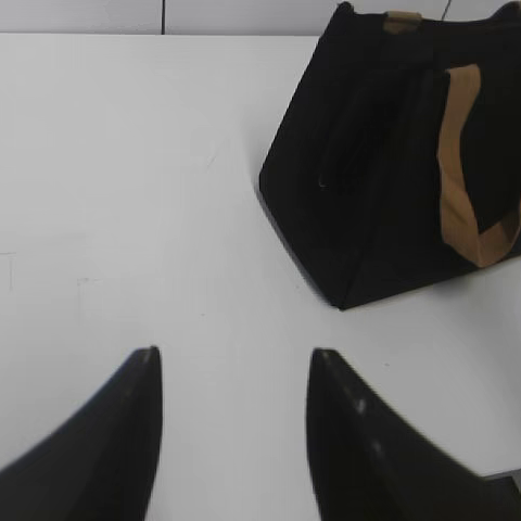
Query: Looking at this frame, how far are the fingertips from the bag at (388,175)?
a: 516mm
b: 260mm
Result: b
